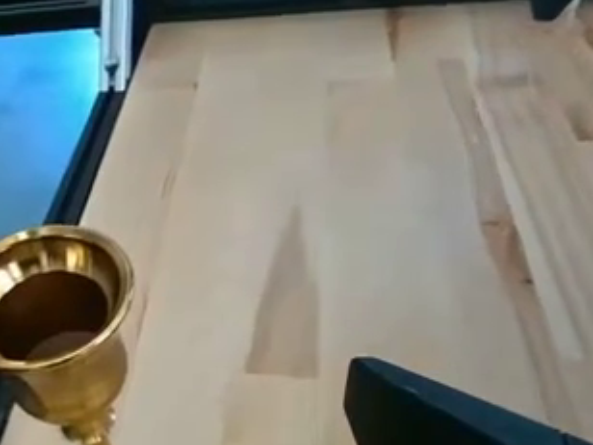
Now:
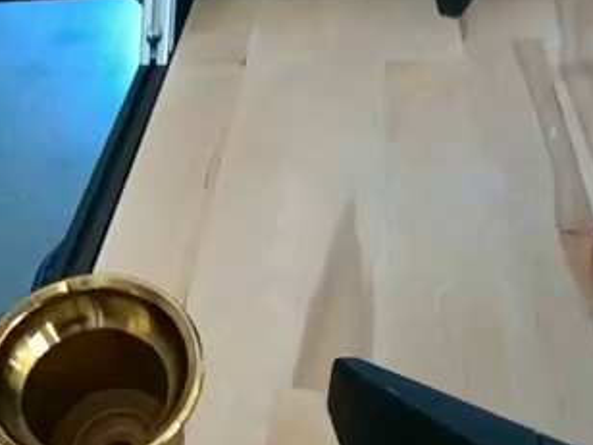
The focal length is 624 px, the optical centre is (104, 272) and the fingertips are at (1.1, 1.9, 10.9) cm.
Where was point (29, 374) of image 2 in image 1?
out of view
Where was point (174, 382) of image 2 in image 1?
[111, 299]
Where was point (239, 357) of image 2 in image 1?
[198, 348]
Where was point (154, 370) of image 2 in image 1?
[100, 309]
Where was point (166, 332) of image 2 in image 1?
[104, 263]
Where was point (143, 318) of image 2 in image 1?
[87, 258]
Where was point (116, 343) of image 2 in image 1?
[68, 288]
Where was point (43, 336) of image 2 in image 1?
[7, 274]
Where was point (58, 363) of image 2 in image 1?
[21, 305]
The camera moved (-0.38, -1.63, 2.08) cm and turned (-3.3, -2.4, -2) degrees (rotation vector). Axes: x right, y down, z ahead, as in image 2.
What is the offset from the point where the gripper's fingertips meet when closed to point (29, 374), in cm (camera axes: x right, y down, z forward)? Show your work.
Match in image 1: out of view, so can't triangulate
Depth ≈ 9.7 cm
Right of the camera = (x − centre x) × depth / focal length = (29 − 104) × 9.7 / 624 = -1.2 cm
Down from the camera = (y − centre y) × depth / focal length = (374 − 272) × 9.7 / 624 = 1.6 cm
Offset = (right, down, depth) − fingertips = (-1.2, 1.6, 9.7) − (1.1, 1.9, 10.9) = (-2.3, -0.3, -1.2) cm
Between the fingers? maybe
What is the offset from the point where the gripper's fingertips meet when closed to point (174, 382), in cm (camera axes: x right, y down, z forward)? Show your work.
Match in image 1: (111, 299)
Lens distortion: small
With the camera's turn undone = (111, 299) rotated by (3.3, 2.4, 2) degrees = (137, 264)
Shift in y = 264 − 382 = -118 px
Pixels from centre = 264 − 272 = -8 px
Depth = (focal length × move down − pixels from centre × move ahead) / shift = (624 × (-1.63) − (-8) × 2.08) / (-118) = (-1017.12 − (-16.64)) / (-118) = -1000.48 / (-118) = 8.5 cm
Right of the camera = (x − centre x) × depth / focal length = (174 − 104) × 8.5 / 624 = 1.0 cm
Down from the camera = (y − centre y) × depth / focal length = (382 − 272) × 8.5 / 624 = 1.5 cm
Offset = (right, down, depth) − fingertips = (1.0, 1.5, 8.5) − (1.1, 1.9, 10.9) = (-0.1, -0.4, -2.4) cm
Between the fingers? maybe
